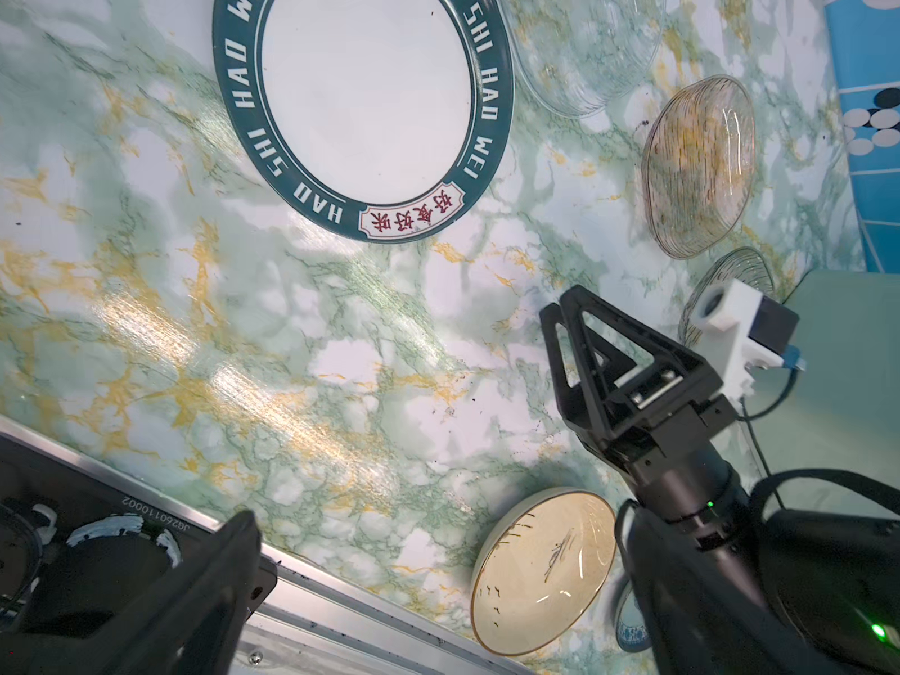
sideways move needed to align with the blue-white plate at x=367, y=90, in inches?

1.7 inches to the left.

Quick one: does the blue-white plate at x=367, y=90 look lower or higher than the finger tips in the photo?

Higher.

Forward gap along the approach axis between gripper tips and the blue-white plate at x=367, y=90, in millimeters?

Approximately 216 millimeters.

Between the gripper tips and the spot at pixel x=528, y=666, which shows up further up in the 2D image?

The gripper tips.

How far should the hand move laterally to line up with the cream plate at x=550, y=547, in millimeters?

127 millimeters to the right.

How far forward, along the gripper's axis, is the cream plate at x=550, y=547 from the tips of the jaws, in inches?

Approximately 7.9 inches.

